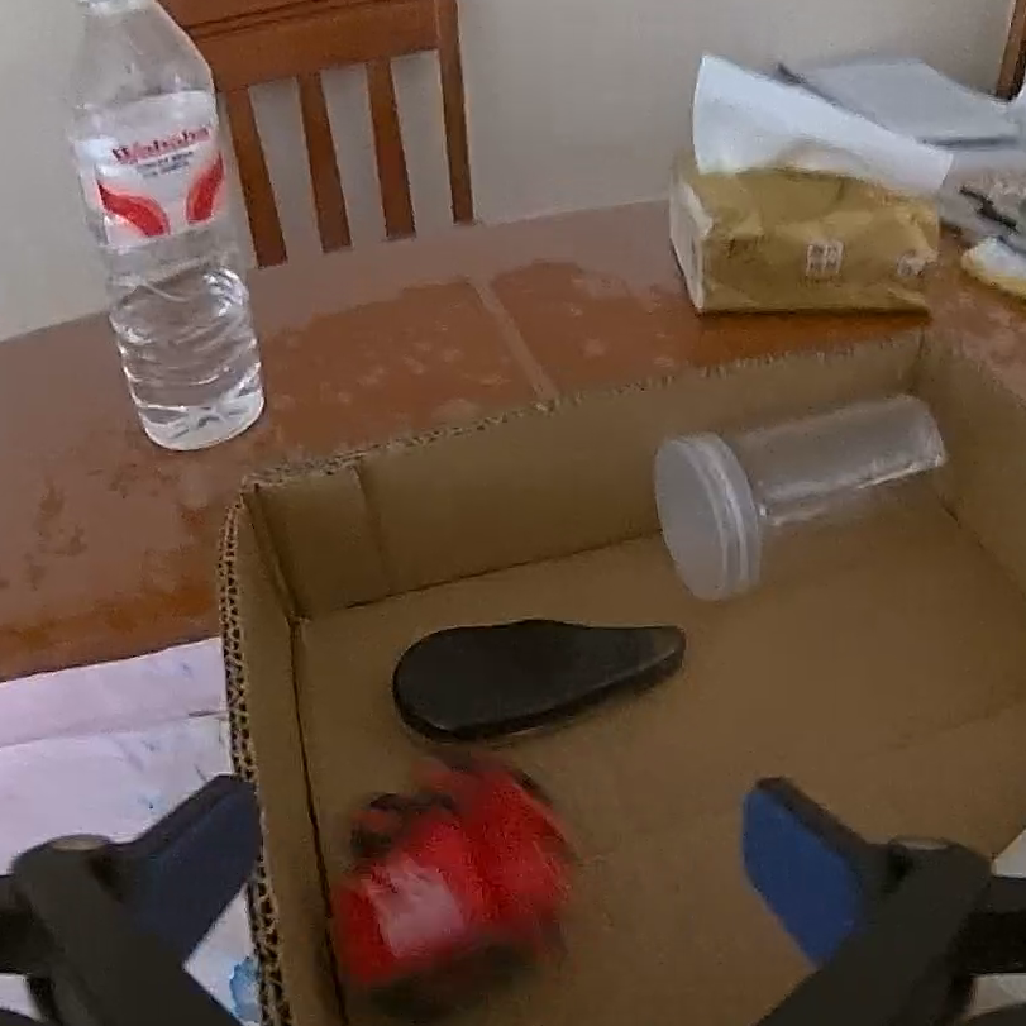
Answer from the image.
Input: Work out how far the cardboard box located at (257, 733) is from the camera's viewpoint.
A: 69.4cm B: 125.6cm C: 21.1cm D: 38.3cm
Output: C
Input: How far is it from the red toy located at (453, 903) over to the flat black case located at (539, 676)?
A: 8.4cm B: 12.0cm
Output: A
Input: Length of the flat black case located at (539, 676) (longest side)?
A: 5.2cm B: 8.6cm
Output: B
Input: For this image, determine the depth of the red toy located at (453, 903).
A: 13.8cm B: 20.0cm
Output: B
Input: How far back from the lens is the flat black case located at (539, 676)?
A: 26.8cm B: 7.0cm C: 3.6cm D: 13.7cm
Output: A
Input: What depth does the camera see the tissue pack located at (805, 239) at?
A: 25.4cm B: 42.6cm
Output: B
